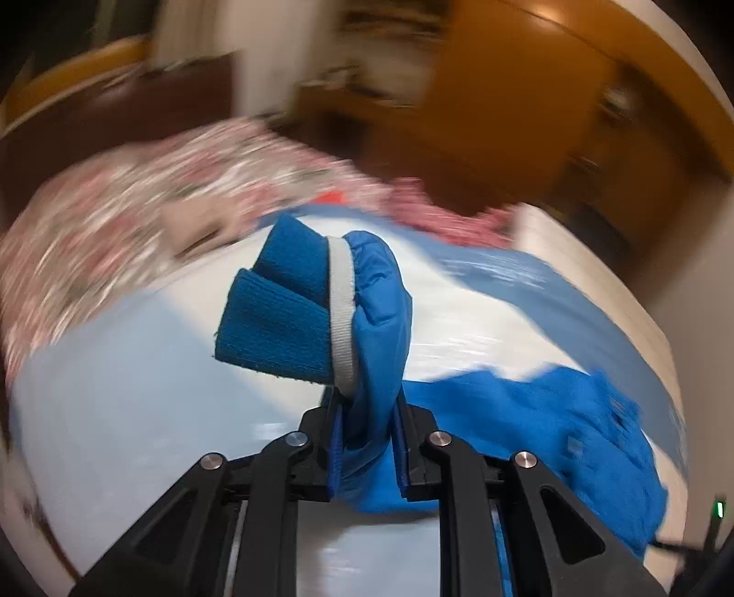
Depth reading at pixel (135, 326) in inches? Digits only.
10.4

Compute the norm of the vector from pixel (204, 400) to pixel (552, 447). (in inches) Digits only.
15.9

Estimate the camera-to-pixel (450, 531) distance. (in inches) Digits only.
1.9

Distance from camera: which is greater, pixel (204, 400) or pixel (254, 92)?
pixel (254, 92)

